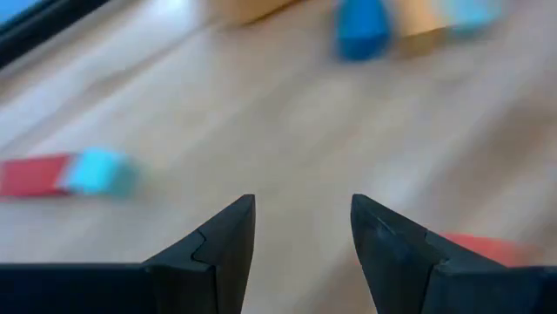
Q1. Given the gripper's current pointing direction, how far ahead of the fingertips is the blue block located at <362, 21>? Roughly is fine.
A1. 0.14 meters or so.

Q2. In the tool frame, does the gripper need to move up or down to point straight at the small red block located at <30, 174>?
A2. It's down in the gripper's frame.

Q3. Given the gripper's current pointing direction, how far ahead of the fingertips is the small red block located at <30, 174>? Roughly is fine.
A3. 0.10 meters or so.

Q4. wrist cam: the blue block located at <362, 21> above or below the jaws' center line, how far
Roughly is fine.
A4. Moving 0.08 meters up aligns it.

